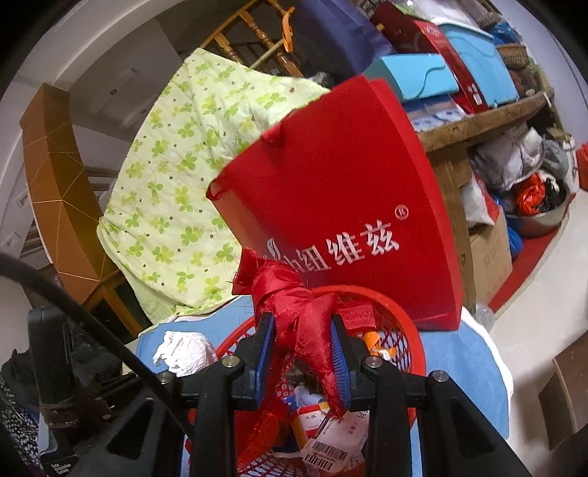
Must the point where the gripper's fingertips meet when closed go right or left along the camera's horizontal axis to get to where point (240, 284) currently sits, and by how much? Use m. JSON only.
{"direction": "left", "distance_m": 0.043}

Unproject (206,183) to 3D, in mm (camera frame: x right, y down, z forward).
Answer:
(-453, -377, 1017)

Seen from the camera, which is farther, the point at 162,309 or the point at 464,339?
the point at 162,309

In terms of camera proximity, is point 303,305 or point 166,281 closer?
point 303,305

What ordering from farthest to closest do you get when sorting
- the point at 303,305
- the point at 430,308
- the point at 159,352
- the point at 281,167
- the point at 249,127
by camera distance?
the point at 249,127
the point at 430,308
the point at 281,167
the point at 159,352
the point at 303,305

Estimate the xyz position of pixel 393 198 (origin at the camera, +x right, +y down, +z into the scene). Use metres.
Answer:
(0.089, -0.057, 0.193)

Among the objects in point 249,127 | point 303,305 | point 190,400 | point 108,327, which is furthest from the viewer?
point 108,327

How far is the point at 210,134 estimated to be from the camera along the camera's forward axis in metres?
0.792

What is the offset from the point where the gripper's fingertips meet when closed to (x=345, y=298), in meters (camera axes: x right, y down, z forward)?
(0.052, 0.008, 0.120)

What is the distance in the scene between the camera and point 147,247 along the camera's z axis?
1.030 m

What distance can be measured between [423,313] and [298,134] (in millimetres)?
256

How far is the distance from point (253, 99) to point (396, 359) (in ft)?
2.612

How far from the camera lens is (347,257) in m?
0.252

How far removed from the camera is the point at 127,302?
1.022 metres

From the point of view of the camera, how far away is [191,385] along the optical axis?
0.067m

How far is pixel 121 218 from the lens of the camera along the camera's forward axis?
1.004 metres

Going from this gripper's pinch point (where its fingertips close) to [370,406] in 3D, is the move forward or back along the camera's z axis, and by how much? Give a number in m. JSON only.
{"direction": "back", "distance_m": 0.069}

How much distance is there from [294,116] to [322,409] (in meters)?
0.277

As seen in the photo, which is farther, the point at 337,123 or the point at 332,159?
the point at 332,159

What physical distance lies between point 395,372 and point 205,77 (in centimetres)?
132.1

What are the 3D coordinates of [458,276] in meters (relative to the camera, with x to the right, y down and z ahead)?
(0.220, 0.023, 0.252)

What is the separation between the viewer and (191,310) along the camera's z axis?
35.66 inches

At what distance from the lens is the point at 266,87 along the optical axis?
0.607m

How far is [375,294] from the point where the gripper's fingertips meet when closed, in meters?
0.114

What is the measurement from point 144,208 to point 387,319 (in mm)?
1277

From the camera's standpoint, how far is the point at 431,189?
0.194 m

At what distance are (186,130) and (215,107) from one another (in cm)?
29.7
